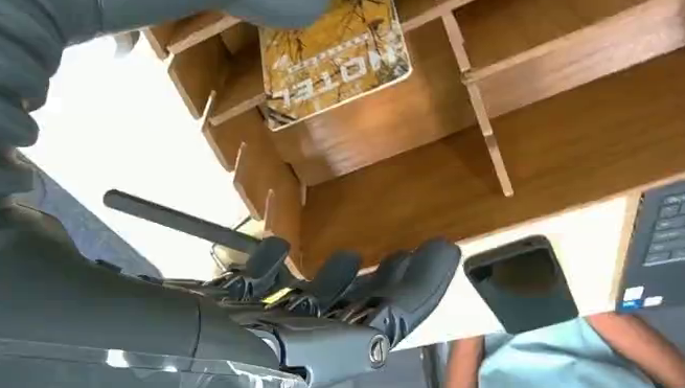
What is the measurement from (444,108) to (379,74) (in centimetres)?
8.3

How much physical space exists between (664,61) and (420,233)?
5.06 inches

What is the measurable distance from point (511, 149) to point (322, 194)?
0.096 m

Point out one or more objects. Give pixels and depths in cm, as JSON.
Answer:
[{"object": "card", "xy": [334, 46], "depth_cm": 15.5}]

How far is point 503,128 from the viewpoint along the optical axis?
210 millimetres

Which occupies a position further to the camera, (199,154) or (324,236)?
(199,154)

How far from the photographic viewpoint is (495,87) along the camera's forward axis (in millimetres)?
206

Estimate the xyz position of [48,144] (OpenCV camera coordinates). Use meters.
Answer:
(-0.202, -0.034, 0.307)

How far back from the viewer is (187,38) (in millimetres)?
154

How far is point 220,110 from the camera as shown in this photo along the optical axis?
0.175 meters

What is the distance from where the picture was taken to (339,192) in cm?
23.5

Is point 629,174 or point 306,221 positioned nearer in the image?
point 629,174

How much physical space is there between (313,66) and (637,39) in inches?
5.58

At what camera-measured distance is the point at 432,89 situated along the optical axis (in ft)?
0.697

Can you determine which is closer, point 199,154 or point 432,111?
point 432,111

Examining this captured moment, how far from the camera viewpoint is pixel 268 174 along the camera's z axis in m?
0.213

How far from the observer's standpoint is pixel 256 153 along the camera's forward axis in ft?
0.675

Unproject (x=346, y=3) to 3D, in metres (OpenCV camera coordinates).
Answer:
(0.001, -0.066, 0.158)
